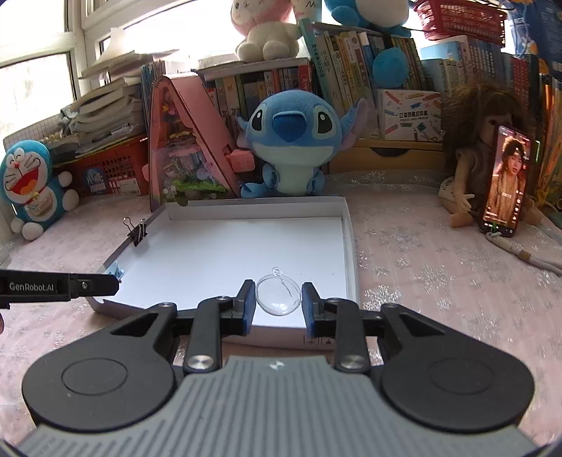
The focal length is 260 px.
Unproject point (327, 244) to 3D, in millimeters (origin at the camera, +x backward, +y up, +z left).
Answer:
(-331, -27, -64)

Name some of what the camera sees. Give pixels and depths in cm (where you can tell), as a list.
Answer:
- shallow white cardboard box lid (346, 225)
- black metal binder clip (138, 230): 35.1 cm
- plush blue Stitch toy (293, 141): 35.4 cm

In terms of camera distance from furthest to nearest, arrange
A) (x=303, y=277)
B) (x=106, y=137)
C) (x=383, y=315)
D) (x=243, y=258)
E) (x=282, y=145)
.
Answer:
(x=106, y=137) → (x=282, y=145) → (x=243, y=258) → (x=303, y=277) → (x=383, y=315)

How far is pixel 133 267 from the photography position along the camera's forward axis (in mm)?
324

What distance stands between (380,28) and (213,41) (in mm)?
415

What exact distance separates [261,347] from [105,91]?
1.850 ft

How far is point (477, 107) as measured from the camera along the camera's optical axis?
0.910 feet

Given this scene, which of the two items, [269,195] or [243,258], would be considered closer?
[243,258]

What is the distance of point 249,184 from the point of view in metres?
0.401

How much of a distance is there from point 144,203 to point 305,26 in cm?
48.3

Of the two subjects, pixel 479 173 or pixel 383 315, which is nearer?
pixel 383 315

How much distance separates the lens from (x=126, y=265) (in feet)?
1.046

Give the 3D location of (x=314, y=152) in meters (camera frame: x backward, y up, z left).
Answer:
(-0.368, 0.103, -0.054)

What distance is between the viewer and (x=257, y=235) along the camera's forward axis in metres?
0.365

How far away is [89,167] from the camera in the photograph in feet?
1.754

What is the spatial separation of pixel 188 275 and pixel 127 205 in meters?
0.319

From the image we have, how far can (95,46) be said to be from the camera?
1.881 ft

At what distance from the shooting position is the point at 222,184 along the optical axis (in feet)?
1.389
